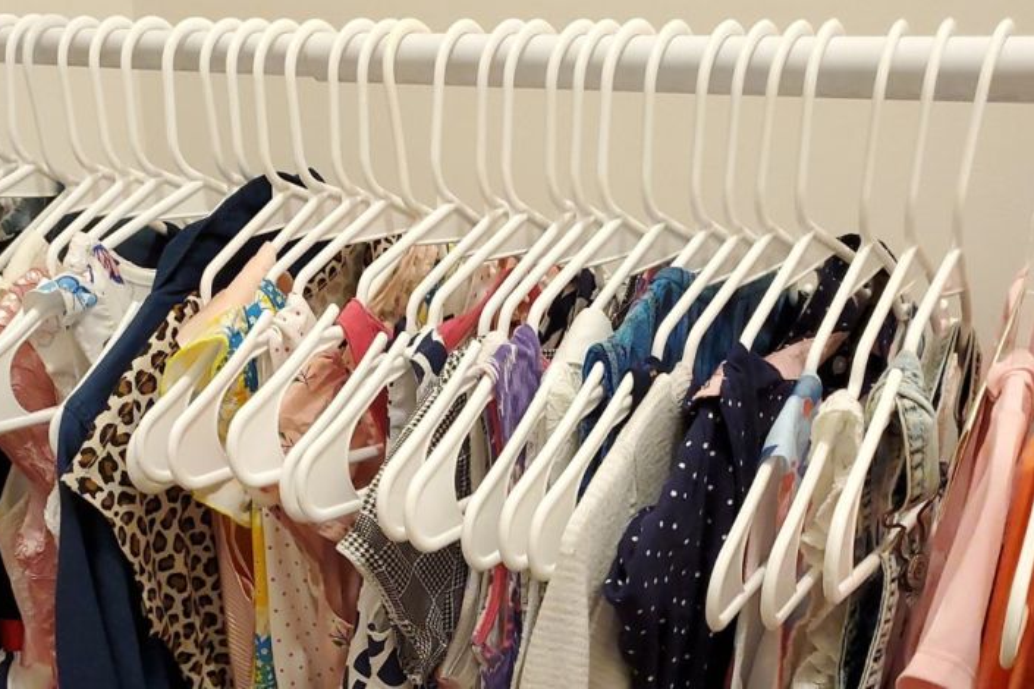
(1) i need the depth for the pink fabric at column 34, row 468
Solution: about 28.3 inches
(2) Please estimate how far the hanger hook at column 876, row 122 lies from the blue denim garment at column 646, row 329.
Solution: about 5.0 inches
